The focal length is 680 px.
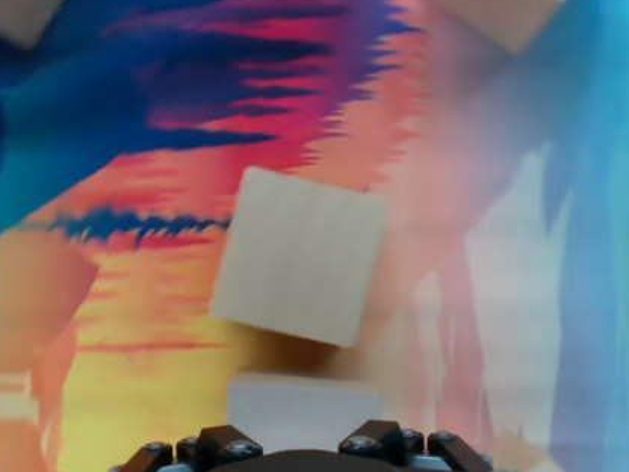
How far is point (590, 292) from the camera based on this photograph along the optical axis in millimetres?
327

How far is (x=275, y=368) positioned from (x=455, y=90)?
0.526ft

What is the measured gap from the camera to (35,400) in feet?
1.047

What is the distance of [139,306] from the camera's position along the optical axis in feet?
1.065

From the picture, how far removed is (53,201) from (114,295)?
0.177ft

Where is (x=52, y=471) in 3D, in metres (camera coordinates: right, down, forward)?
(-0.123, 0.110, 0.316)

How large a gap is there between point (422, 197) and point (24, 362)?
205 millimetres

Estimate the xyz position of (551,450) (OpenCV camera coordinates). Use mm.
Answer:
(111, 100, 319)

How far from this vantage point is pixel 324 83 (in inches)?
13.22

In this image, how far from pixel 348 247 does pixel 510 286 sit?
101mm

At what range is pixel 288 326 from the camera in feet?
0.872

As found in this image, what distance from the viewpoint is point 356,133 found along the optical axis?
334 mm

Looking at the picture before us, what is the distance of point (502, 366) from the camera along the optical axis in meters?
0.323

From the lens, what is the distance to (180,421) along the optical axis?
0.319 metres

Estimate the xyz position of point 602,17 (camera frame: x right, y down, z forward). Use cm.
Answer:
(14.1, -10.7, 34.1)

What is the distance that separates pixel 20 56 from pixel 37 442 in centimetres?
18.5

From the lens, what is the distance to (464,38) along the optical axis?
0.339m
